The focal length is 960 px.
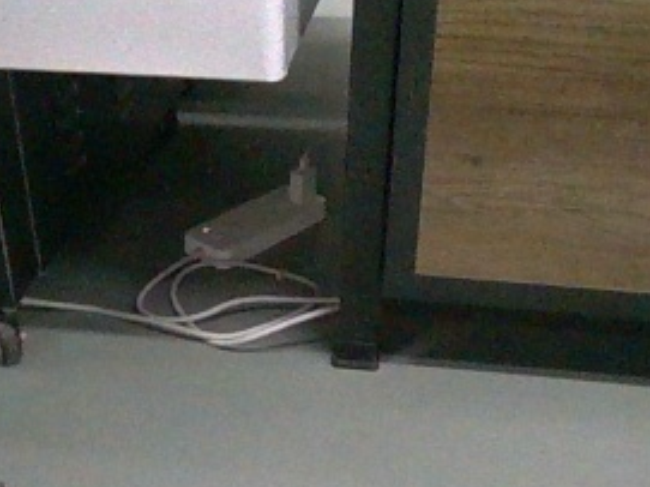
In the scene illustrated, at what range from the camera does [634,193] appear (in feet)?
3.020

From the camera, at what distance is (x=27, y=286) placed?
1.088 meters

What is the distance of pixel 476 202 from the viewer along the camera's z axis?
943 millimetres

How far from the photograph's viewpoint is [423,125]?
0.912 metres

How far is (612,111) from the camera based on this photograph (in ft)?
2.911

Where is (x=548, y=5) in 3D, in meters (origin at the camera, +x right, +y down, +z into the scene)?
(0.194, -0.205, 0.853)

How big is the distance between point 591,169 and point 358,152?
22.1 cm

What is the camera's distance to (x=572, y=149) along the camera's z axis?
90.8 centimetres

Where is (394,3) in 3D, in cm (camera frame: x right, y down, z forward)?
(6.1, -21.1, 86.6)

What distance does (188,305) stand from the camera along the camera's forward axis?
112.2 centimetres

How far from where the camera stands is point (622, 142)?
900mm

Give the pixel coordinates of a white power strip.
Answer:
[250,229]
